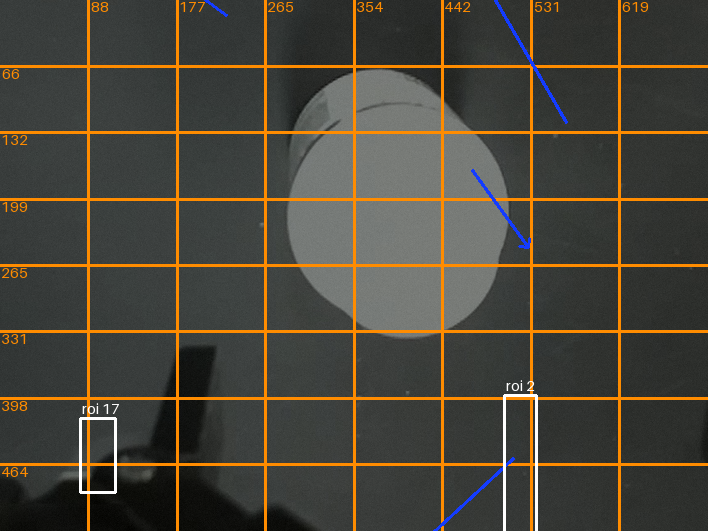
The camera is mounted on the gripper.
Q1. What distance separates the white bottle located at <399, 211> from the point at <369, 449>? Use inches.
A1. Roughly 5.8 inches in a straight line.

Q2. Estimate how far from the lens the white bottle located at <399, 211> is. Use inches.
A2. Depth: 8.7 inches.

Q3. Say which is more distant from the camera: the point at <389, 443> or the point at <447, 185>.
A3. I'd go with the point at <389, 443>.

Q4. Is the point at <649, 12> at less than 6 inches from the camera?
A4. no

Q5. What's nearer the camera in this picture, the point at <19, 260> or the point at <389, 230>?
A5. Closer: the point at <389, 230>

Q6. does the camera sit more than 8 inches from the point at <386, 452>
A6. yes

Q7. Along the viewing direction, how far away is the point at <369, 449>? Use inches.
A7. It's about 13.5 inches away.

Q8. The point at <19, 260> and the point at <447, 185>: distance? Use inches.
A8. 6.4 inches or so.

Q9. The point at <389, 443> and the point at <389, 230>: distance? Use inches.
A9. Roughly 5.6 inches.

